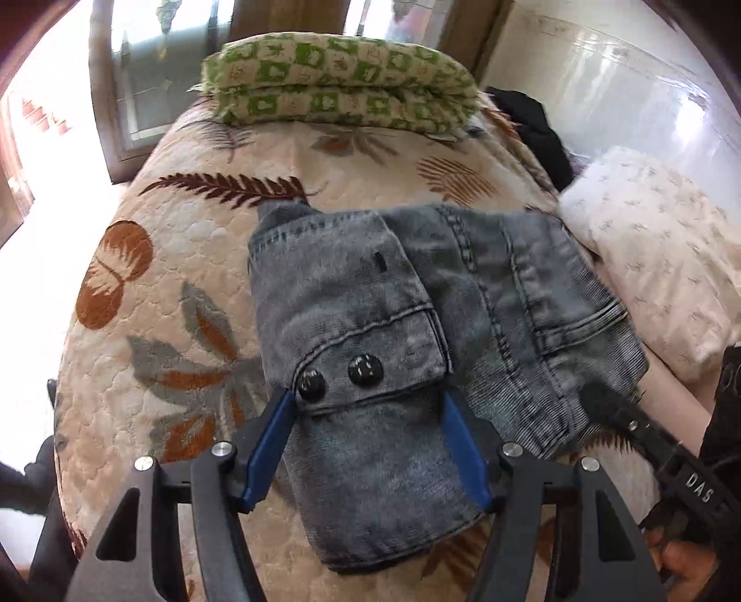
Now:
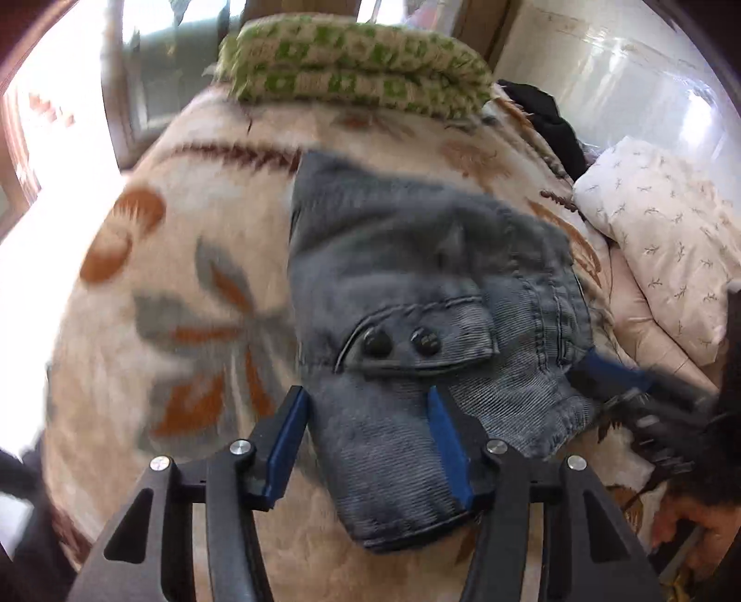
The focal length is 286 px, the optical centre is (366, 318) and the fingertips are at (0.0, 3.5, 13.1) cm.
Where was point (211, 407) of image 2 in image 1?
[204, 445]
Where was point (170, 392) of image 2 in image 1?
[167, 432]
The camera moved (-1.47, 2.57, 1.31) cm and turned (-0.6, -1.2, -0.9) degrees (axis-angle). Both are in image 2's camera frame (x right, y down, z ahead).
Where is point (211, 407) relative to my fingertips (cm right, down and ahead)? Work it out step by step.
Same point in image 1: (204, 445)
Lens distortion: too large to triangulate
Depth ≈ 13.1 cm
Right of the camera ≈ -8.2 cm
Down from the camera ≈ 4.8 cm
From the fingertips = (right, down, depth) − fingertips = (-8.2, 4.8, 13.1) − (0.0, 3.5, 13.1) = (-8.2, 1.3, 0.0) cm
Between the fingers? no
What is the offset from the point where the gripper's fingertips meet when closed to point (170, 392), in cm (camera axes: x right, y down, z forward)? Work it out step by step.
Same point in image 1: (167, 432)
Lens distortion: too large to triangulate
Depth ≈ 12.8 cm
Right of the camera ≈ -10.9 cm
Down from the camera ≈ 4.2 cm
From the fingertips = (right, down, depth) − fingertips = (-10.9, 4.2, 12.8) − (0.0, 3.5, 13.1) = (-10.9, 0.7, -0.3) cm
Between the fingers? no
